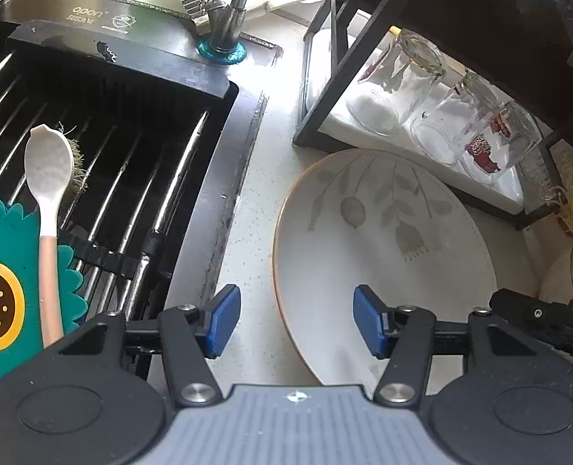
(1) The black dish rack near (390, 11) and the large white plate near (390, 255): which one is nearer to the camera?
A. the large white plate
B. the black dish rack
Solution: B
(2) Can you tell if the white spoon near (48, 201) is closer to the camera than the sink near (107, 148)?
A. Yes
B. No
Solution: A
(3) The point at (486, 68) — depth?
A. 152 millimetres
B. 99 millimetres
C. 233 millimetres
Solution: C
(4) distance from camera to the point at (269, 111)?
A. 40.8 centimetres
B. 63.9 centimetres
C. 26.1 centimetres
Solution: C
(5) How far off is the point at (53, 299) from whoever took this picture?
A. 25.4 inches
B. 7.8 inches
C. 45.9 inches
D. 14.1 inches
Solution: B
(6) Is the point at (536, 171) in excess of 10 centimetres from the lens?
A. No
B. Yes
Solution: B
